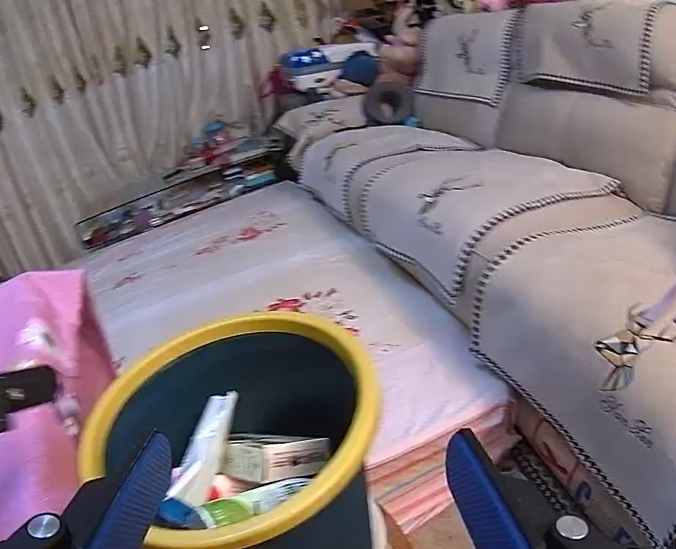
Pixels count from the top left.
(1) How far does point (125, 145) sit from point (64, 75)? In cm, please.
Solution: The distance separating point (64, 75) and point (125, 145) is roughly 65 cm.
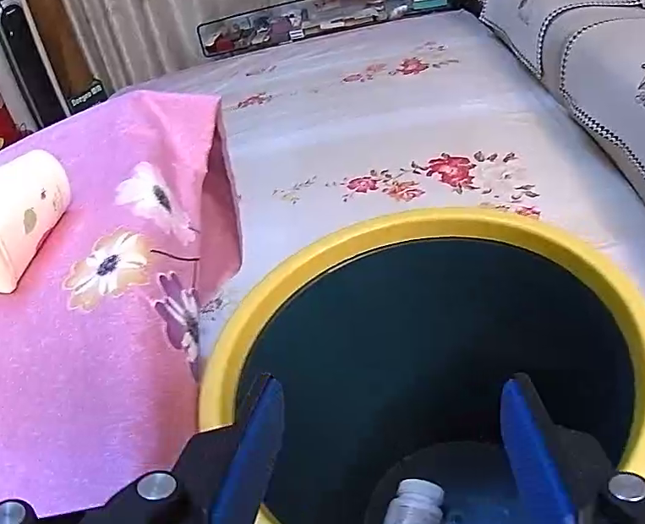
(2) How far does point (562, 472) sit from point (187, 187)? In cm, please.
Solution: The distance separating point (187, 187) and point (562, 472) is roughly 39 cm.
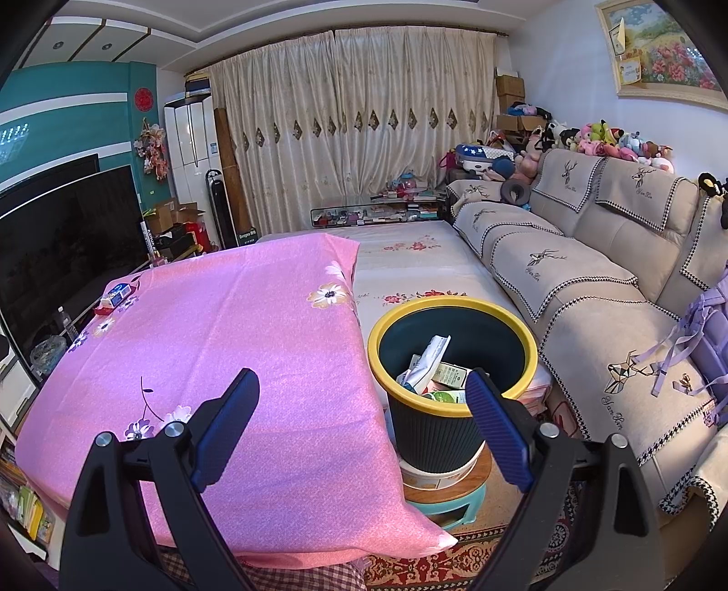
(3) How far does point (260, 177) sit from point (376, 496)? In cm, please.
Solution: The distance separating point (376, 496) and point (260, 177) is roughly 312 cm.
